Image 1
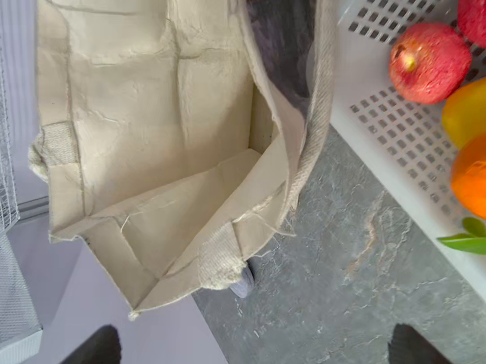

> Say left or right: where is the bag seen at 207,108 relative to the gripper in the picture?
Left.
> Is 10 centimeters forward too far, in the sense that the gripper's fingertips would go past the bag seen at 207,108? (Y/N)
N.
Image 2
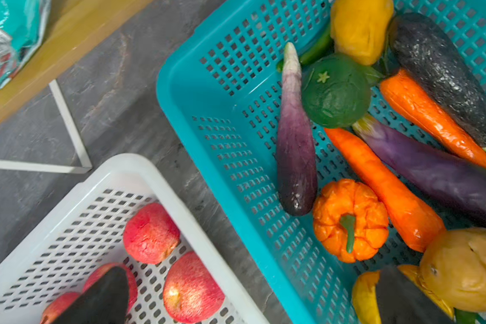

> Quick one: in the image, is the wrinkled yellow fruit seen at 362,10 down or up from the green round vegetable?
Up.
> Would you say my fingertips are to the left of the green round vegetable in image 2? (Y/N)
Y.
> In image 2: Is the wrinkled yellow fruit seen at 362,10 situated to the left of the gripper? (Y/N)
N.
